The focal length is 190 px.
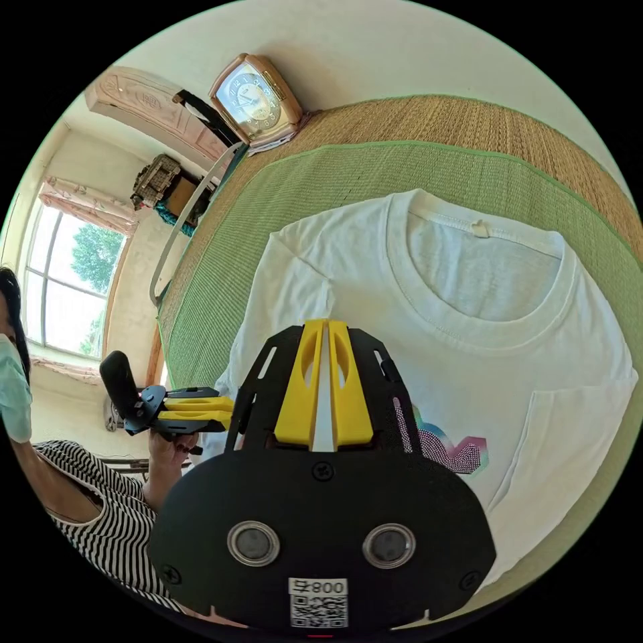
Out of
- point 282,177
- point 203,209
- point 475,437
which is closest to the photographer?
point 475,437

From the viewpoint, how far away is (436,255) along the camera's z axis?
0.153 metres

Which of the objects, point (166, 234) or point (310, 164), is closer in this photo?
point (310, 164)

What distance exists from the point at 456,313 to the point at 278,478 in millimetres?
165

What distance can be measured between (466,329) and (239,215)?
539 millimetres

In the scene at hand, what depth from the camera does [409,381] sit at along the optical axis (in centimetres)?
14.6

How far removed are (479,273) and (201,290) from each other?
0.554 m

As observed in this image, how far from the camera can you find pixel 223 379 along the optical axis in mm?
269

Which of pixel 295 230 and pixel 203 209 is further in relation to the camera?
pixel 203 209

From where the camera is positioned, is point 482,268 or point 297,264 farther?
point 297,264

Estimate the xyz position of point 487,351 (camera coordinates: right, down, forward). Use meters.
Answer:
(0.131, 0.021, 0.117)

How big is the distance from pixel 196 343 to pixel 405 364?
1.445ft

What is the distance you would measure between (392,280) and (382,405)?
13.5 centimetres

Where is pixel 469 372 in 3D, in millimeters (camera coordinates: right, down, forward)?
(116, 38, 121)

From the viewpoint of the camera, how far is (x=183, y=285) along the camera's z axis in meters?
0.540

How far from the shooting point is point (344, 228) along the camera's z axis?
0.214m

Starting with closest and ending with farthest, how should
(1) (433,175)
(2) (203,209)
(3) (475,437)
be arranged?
1. (3) (475,437)
2. (1) (433,175)
3. (2) (203,209)

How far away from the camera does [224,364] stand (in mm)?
302

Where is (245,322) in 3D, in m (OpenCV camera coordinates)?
(-0.120, -0.004, 0.267)

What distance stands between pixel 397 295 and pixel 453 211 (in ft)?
0.377

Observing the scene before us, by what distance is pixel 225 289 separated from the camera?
1.180ft

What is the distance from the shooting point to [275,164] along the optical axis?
400 mm

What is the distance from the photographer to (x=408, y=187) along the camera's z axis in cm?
18.6
